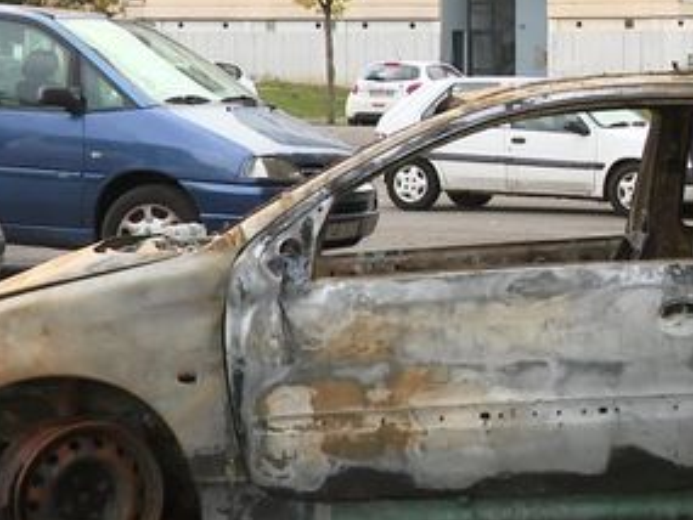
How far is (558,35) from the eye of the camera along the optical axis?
192ft

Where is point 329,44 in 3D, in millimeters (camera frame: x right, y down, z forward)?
(-468, -6018, 48911)

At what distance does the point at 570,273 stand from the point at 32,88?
698 cm

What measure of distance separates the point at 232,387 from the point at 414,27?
5617 centimetres

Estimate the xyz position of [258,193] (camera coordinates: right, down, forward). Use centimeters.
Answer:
(-57, -43, 1138)

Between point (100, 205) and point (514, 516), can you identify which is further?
point (100, 205)

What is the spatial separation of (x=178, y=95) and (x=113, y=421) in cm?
633

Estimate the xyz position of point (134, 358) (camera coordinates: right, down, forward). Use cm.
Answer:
(-69, 32, 579)

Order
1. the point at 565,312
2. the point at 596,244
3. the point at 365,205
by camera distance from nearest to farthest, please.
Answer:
the point at 565,312 < the point at 596,244 < the point at 365,205

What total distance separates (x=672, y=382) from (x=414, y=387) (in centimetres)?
85

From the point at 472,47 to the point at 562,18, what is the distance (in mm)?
5499

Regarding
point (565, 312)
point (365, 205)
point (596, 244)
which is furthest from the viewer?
point (365, 205)

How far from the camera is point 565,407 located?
223 inches

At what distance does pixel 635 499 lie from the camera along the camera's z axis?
5.71m

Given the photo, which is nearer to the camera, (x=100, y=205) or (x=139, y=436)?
(x=139, y=436)

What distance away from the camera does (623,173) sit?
19.3 meters

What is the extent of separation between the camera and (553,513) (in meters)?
5.72

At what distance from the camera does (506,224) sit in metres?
18.6

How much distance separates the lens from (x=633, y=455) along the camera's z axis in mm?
5651

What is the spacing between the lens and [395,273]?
6.42 metres

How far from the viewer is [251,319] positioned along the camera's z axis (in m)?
5.76

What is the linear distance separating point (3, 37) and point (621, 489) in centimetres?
756
